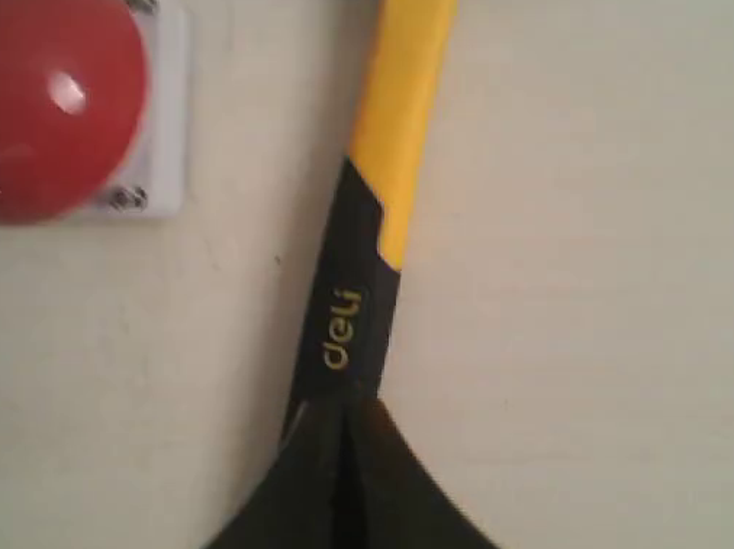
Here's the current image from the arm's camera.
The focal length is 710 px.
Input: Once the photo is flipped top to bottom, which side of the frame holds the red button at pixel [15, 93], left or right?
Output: left
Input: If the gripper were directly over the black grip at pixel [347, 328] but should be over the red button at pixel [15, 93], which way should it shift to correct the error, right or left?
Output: left
